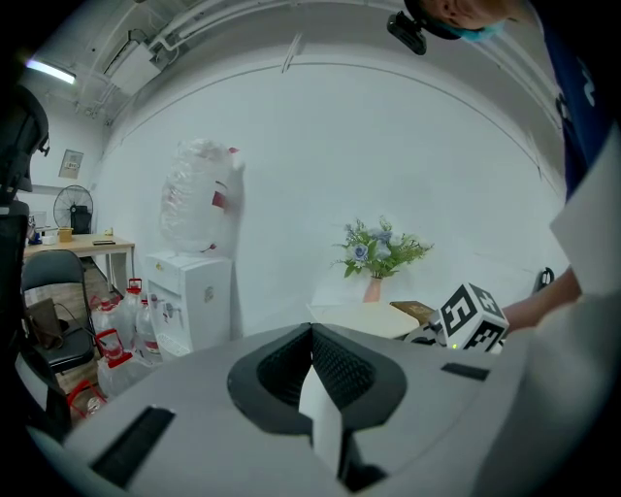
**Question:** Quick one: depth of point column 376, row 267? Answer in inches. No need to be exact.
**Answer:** Close to 18 in.

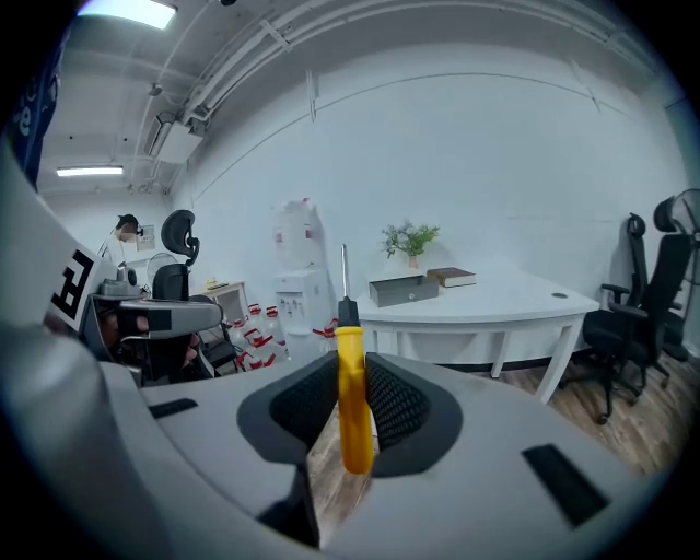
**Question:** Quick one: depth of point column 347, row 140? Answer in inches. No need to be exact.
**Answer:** Close to 40 in.

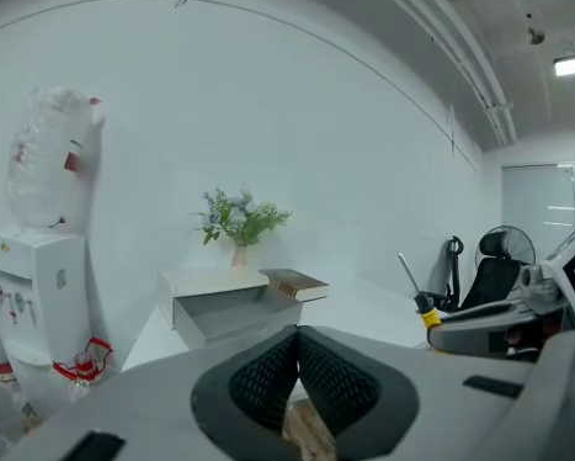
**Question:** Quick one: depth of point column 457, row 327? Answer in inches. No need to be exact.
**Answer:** Close to 5 in.

